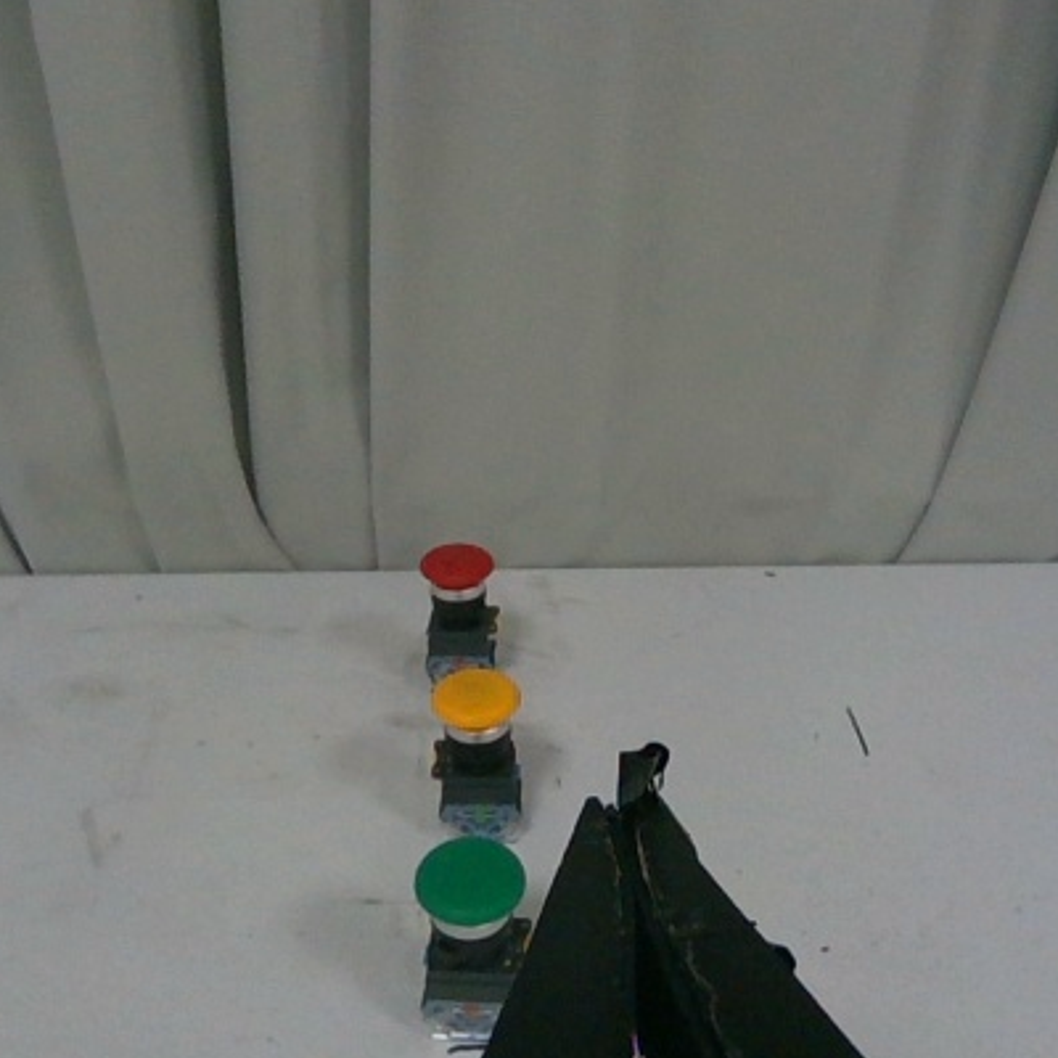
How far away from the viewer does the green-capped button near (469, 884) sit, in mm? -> Roughly 360 mm from the viewpoint.
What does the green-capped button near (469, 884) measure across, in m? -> Just about 0.037 m.
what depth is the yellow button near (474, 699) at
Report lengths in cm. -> 44.8 cm or so.
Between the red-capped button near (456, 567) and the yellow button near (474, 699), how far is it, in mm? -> Roughly 114 mm in a straight line.
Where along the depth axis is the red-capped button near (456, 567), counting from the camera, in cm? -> Somewhere near 54.6 cm.
